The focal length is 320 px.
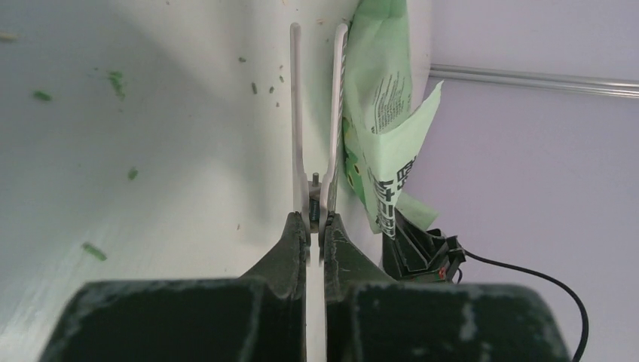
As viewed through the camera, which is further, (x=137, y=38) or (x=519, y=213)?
(x=519, y=213)

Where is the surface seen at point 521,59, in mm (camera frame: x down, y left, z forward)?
(-288, -467, 750)

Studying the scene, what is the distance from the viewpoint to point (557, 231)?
2.311 feet

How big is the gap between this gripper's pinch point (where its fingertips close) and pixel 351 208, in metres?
0.271

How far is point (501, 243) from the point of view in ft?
2.400

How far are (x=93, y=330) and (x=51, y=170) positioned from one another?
0.087m

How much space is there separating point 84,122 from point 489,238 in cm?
80.4

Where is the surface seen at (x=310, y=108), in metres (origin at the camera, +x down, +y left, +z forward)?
(-0.055, 0.008, 0.244)

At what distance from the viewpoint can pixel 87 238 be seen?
0.355ft

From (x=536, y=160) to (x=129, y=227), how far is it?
862mm

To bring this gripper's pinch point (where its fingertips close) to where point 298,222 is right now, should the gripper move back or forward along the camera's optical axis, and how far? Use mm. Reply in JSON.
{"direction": "back", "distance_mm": 21}

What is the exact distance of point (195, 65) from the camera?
0.135 meters

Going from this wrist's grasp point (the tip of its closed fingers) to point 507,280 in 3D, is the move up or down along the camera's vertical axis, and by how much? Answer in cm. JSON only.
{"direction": "down", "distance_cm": 19.9}

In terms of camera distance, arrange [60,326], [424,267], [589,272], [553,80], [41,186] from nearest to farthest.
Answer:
[60,326]
[41,186]
[424,267]
[589,272]
[553,80]

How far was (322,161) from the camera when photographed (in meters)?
0.290

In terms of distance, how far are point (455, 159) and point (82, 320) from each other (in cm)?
86.4

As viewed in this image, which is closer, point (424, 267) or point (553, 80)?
point (424, 267)

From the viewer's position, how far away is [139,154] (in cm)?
12.0

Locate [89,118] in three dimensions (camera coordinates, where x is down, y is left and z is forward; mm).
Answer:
(-20, 73, 101)

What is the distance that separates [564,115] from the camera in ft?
2.510

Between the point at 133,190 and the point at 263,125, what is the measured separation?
8.7cm

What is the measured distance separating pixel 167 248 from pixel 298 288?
0.097m

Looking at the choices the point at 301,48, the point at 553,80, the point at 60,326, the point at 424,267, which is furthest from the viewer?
the point at 553,80

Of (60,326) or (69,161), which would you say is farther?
(69,161)

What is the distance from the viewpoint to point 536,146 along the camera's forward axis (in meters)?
0.765

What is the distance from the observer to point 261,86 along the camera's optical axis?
0.592 ft

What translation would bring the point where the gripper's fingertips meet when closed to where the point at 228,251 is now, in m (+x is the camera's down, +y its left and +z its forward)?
(0.022, 0.052, 0.036)
